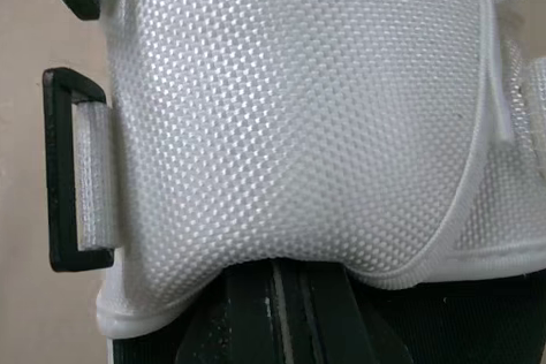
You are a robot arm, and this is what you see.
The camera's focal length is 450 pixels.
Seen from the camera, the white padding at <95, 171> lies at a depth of 7.6 cm.
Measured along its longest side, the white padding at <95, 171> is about 2.5 cm.
